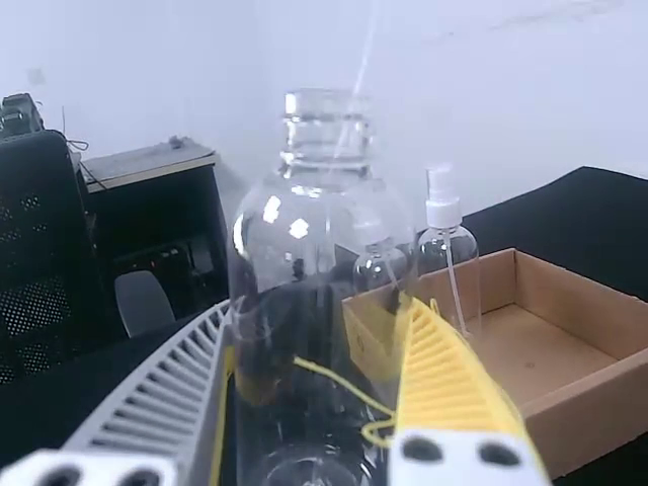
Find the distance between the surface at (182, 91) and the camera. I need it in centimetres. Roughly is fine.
165cm
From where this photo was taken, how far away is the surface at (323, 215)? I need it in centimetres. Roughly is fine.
10cm
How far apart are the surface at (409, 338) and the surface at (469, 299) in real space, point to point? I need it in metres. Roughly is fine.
0.26m
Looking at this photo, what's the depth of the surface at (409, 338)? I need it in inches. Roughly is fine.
4in
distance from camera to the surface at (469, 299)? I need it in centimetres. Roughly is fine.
34cm
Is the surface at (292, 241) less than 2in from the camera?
no
